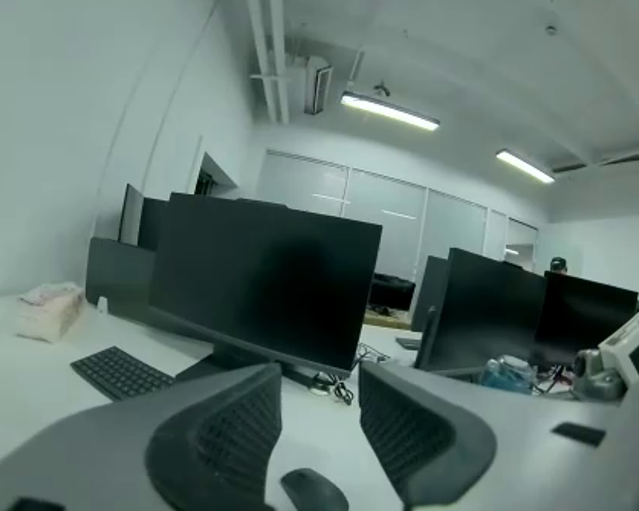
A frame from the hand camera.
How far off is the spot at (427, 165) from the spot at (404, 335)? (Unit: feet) About 9.3 ft apart.
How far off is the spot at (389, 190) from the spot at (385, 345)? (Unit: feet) About 8.4 ft apart.
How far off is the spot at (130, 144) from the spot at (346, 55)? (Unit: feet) About 8.8 ft apart.
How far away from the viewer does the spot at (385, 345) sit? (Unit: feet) Estimated at 3.3 ft.
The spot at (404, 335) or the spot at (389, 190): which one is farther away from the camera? The more distant is the spot at (389, 190).
